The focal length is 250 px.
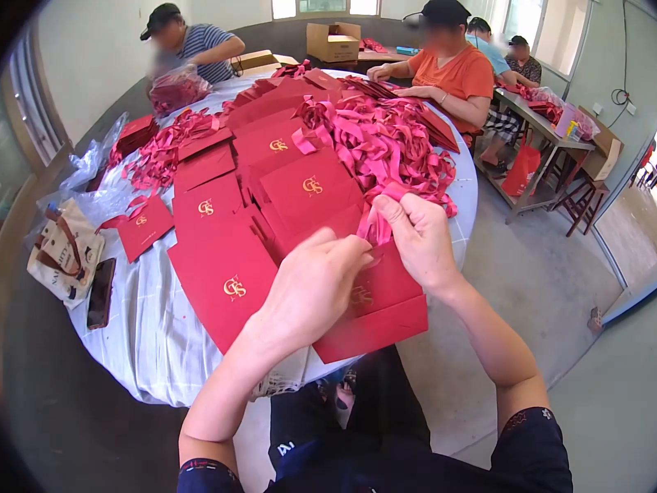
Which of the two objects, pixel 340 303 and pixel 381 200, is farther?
pixel 381 200

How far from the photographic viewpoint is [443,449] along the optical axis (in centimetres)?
76.4

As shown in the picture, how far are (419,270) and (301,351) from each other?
0.19 metres

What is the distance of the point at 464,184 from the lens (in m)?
0.51

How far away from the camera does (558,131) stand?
83.8 centimetres

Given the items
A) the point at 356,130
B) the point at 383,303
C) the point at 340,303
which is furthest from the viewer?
the point at 356,130

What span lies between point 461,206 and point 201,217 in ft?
1.66

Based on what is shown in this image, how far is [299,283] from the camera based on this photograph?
7.86 inches

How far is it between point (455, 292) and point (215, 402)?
0.868 feet

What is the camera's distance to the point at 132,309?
0.35 meters

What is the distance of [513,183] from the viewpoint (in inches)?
53.10

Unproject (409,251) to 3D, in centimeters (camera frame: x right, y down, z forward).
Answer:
(7.3, 0.5, 22.0)

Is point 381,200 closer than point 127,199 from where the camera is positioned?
Yes

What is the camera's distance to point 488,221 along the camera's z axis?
5.150 ft

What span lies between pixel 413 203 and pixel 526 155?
5.420 ft

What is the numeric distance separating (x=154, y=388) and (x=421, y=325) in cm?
41.1

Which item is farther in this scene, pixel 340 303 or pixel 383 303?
pixel 383 303

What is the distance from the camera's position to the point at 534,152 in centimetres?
124.0

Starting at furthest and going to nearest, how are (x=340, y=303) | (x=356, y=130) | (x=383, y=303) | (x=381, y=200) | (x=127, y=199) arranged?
1. (x=127, y=199)
2. (x=356, y=130)
3. (x=383, y=303)
4. (x=381, y=200)
5. (x=340, y=303)

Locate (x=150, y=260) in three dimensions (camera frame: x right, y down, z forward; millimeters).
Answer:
(-363, 26, 420)

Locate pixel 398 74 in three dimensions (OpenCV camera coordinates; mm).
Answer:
(312, -813, 961)

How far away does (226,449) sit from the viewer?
231 mm

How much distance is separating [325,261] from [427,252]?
9.2 cm
